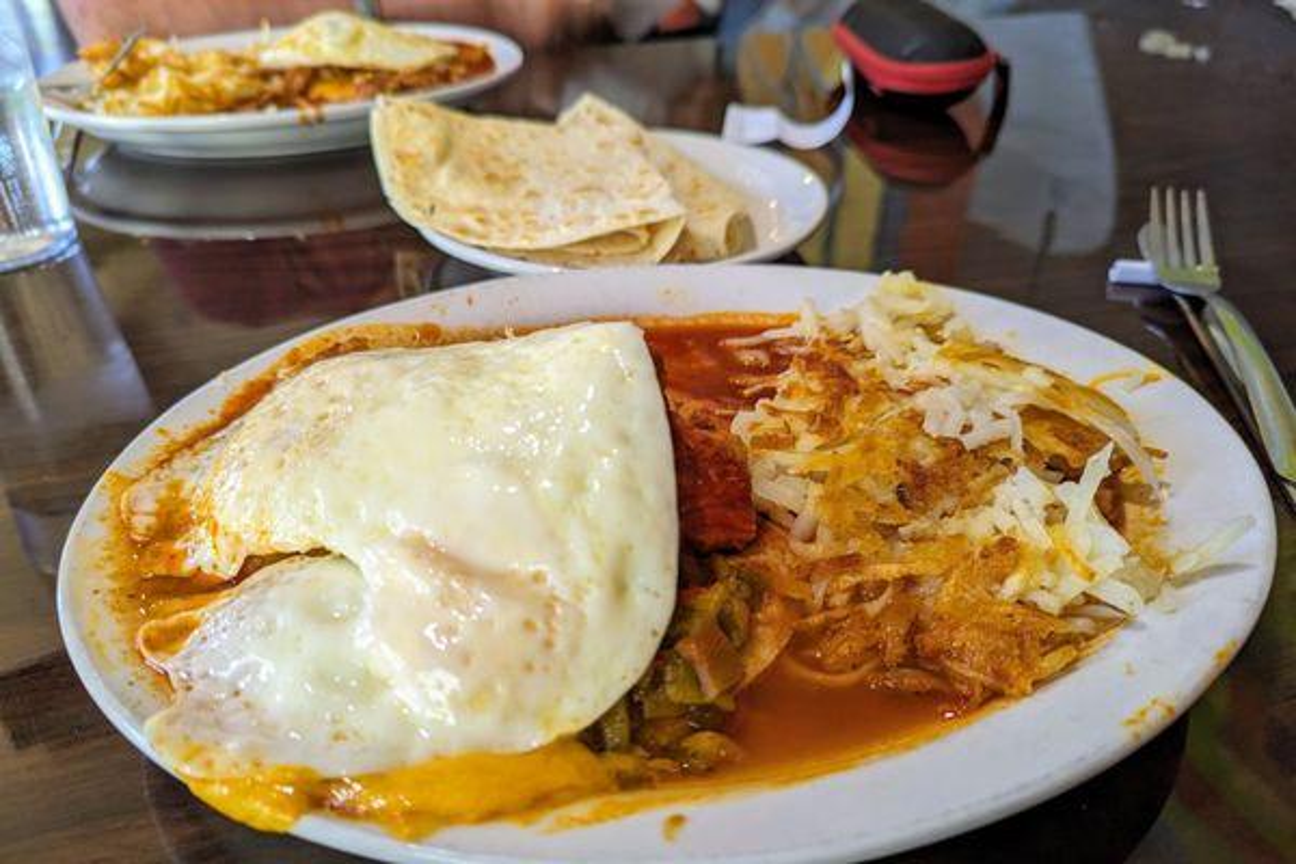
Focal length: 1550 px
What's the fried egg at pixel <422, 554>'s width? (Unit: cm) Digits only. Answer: 11.1
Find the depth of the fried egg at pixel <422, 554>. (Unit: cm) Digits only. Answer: 39.3
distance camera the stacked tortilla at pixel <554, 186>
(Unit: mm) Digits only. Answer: 651
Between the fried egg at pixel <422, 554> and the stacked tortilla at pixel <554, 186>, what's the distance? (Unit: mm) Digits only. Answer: 291
